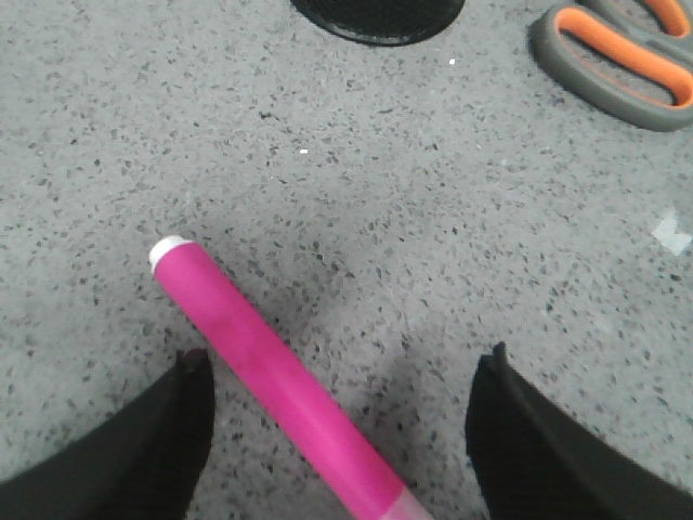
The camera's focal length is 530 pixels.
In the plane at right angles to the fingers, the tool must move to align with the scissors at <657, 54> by 0.124 metres to the right and 0.065 metres up.
